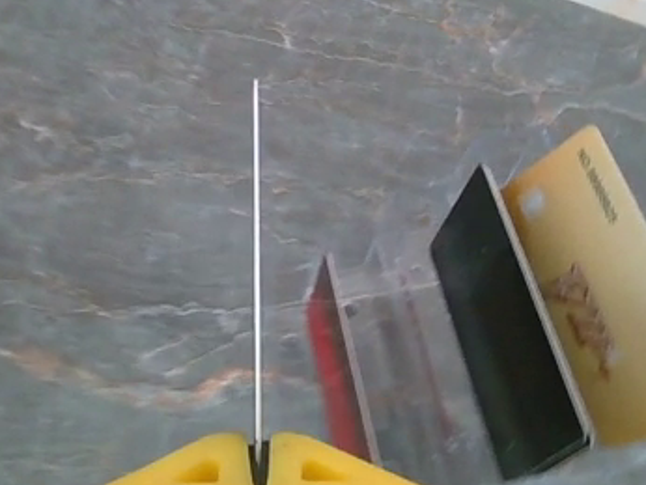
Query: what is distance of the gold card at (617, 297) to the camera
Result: 0.205 metres.
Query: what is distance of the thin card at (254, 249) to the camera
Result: 0.323 metres.
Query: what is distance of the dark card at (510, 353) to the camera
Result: 0.219 metres.
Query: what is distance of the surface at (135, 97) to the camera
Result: 0.372 metres.
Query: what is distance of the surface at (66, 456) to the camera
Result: 0.284 metres.
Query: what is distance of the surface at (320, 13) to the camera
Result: 0.400 metres.
